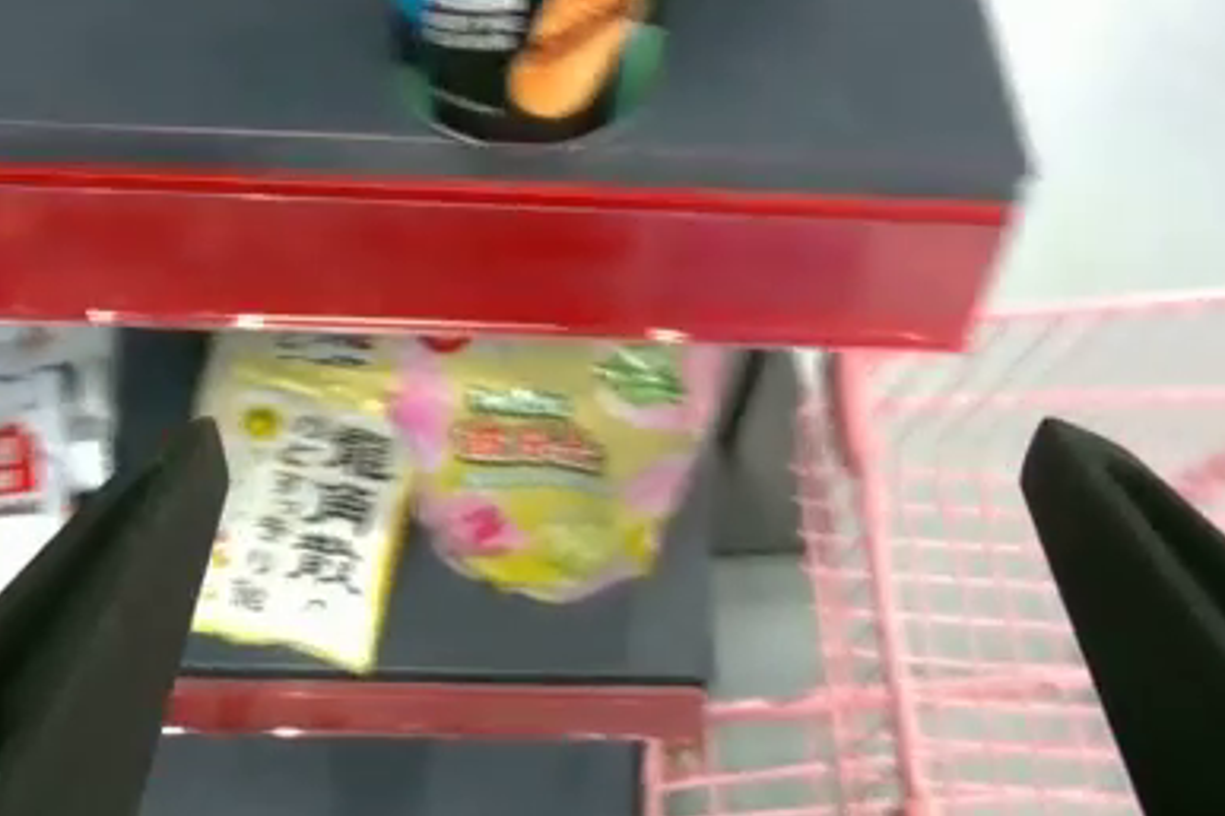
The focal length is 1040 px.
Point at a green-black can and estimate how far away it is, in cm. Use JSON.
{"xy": [518, 11], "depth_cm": 20.1}
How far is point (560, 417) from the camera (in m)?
0.520
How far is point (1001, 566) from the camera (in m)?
1.114
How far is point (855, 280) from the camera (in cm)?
25.2
